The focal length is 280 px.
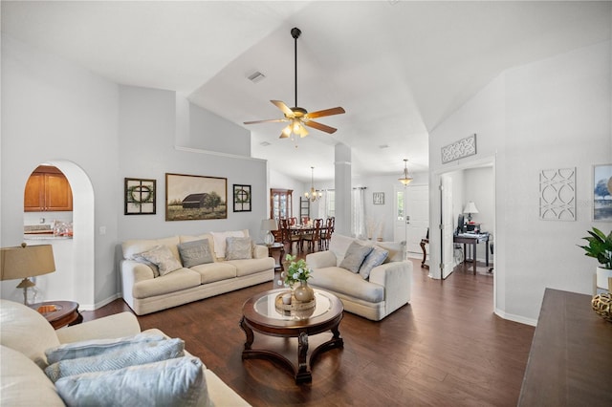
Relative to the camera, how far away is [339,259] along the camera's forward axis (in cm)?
437

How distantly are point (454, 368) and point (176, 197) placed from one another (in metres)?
4.59

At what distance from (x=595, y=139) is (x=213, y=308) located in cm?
469

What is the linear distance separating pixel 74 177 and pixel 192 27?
257 centimetres

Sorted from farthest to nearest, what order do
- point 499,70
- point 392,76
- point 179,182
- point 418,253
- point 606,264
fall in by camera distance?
point 418,253 > point 179,182 > point 392,76 > point 499,70 > point 606,264

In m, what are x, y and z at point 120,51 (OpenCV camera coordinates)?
(-2.20, -1.82, 3.30)

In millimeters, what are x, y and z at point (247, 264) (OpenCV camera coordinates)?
(-984, 1016, 4645)

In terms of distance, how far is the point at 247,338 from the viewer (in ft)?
8.55

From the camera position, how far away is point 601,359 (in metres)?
1.16

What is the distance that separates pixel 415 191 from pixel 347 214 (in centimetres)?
267

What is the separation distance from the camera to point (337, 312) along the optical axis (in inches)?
99.9

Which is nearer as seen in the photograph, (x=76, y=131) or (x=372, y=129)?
(x=76, y=131)

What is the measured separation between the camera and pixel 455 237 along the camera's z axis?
18.6ft

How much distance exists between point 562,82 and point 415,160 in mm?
4543

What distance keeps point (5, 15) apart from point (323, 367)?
419 cm

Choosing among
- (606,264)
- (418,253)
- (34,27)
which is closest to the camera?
(606,264)

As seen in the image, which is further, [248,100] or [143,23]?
[248,100]

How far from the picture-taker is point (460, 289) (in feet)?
14.7

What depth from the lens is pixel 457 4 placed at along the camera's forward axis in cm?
243

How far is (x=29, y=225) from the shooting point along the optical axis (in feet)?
17.1

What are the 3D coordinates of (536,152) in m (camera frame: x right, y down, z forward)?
(2.55, -0.56, 3.06)

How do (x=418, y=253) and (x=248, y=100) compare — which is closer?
(x=248, y=100)

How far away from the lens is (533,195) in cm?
311
